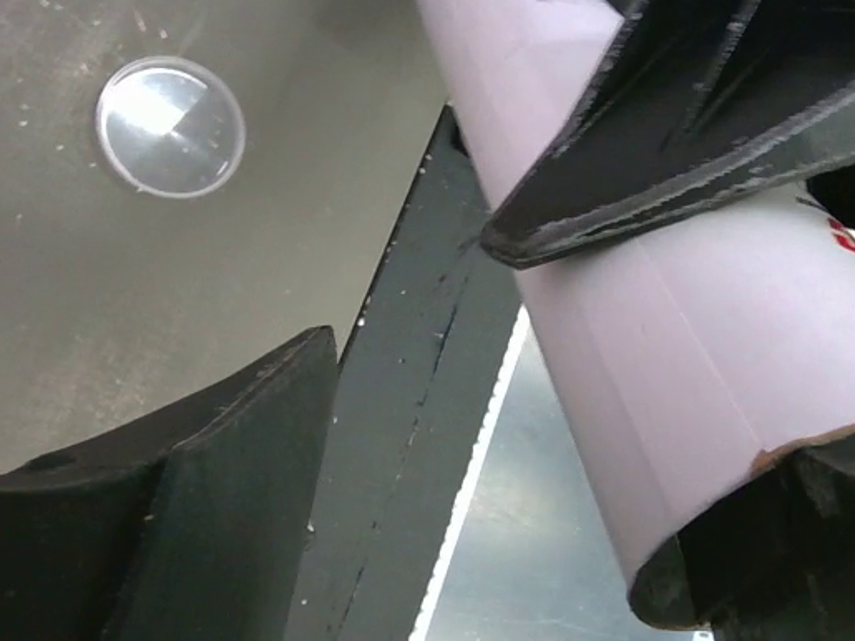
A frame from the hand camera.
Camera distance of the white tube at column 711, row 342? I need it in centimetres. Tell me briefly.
It's 9.4 centimeters away.
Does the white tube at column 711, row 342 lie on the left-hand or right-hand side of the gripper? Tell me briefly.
It's right for the white tube at column 711, row 342.
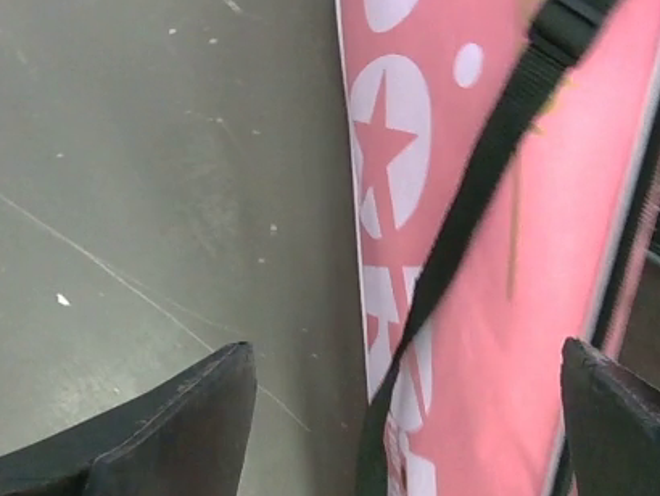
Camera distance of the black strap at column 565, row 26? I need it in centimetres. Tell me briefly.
It's 21.6 centimeters away.
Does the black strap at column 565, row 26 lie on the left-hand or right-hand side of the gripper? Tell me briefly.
It's right for the black strap at column 565, row 26.
